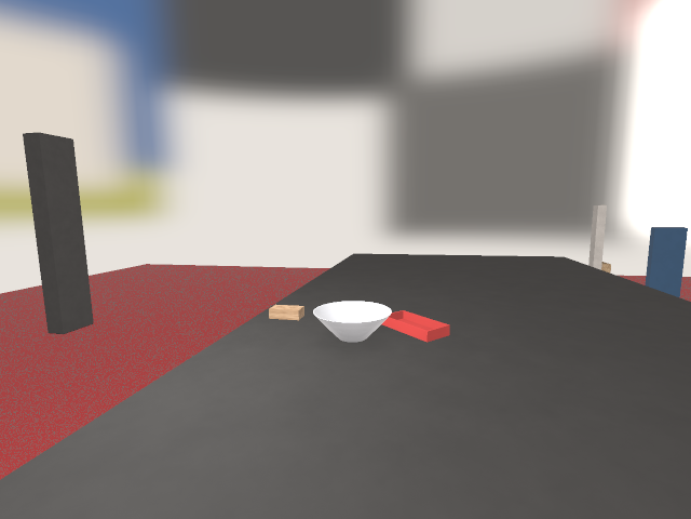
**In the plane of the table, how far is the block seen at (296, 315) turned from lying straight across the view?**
12°

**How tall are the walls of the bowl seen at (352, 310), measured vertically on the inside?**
4.3 cm

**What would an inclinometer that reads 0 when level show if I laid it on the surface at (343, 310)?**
48°

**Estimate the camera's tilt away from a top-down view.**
82°

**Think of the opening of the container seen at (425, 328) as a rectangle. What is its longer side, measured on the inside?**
11.3 cm

